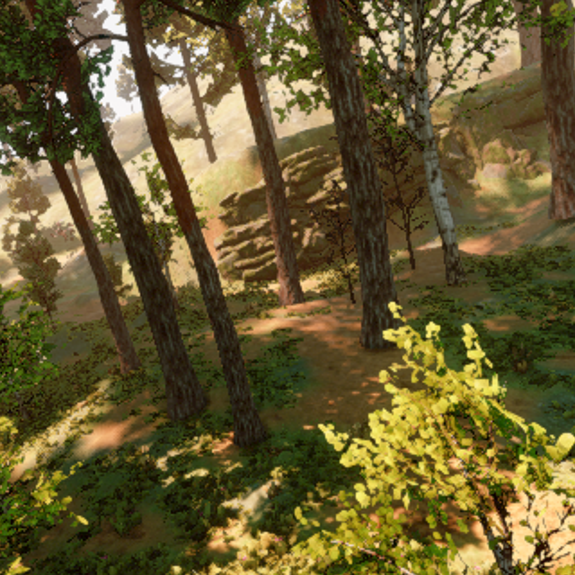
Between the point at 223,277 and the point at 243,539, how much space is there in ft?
89.4

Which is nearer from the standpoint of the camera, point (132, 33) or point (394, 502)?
point (394, 502)

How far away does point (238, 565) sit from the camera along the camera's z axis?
1071 cm

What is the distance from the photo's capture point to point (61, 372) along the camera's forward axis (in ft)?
87.0

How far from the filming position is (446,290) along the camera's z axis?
81.0 ft

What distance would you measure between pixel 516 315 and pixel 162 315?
12.0 m

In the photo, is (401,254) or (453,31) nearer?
(453,31)

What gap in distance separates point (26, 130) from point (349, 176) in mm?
9671

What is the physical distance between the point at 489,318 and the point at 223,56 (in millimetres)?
33450

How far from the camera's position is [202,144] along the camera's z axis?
66250mm

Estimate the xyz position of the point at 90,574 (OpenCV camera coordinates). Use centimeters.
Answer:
(-425, 621, 1135)

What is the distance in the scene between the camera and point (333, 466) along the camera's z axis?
13.3m

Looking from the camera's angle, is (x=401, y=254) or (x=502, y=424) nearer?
(x=502, y=424)

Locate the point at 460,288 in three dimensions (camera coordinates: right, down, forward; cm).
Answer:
(671, 20, 2441)

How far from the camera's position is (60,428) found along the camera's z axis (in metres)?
19.4

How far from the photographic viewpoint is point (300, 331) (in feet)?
74.8

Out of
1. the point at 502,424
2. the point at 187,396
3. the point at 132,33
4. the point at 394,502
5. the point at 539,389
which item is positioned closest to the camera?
the point at 502,424

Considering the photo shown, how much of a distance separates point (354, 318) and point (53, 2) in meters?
15.1

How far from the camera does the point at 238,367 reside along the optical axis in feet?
49.1

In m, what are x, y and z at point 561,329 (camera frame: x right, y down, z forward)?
(8.19, 1.44, 19.01)

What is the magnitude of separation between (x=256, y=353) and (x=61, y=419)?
25.4 ft

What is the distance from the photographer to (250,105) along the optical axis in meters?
26.9

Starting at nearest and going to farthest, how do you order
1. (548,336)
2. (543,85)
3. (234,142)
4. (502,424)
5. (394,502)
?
(502,424)
(394,502)
(548,336)
(543,85)
(234,142)
